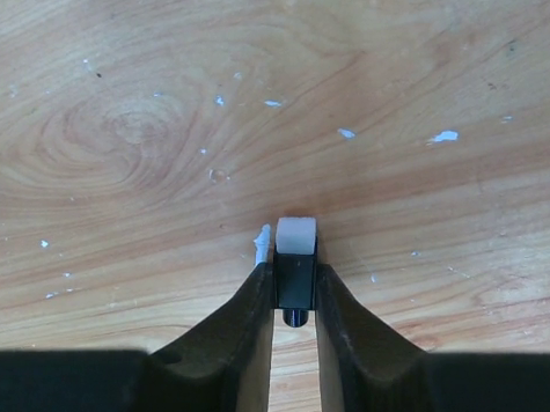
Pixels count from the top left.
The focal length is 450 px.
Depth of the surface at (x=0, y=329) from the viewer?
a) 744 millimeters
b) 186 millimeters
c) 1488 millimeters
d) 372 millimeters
b)
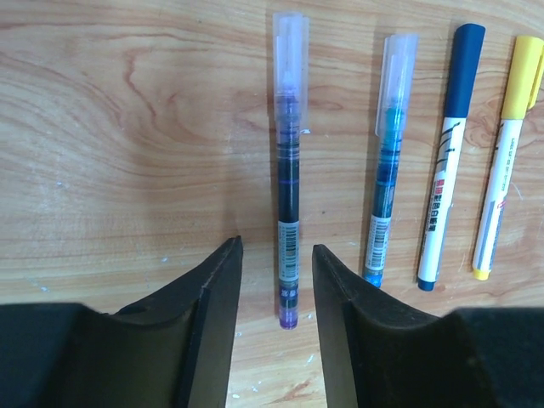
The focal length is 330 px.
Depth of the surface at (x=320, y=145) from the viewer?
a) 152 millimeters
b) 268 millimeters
a)
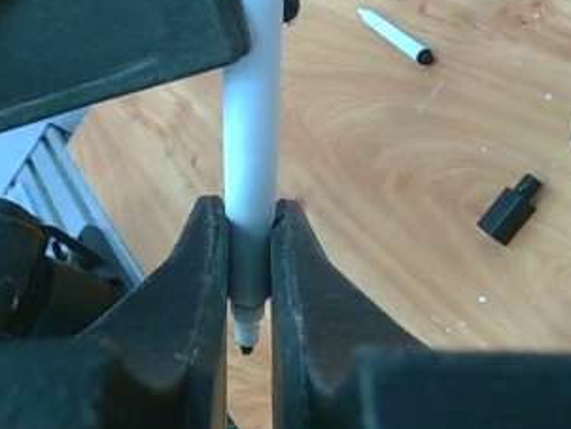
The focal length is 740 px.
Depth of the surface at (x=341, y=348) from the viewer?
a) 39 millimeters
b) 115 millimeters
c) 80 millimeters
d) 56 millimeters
c)
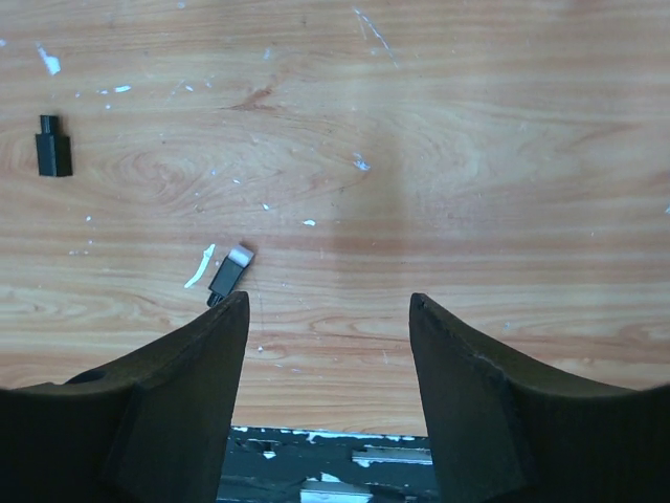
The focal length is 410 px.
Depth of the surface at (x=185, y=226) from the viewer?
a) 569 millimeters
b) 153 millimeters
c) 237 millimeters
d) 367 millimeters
c)
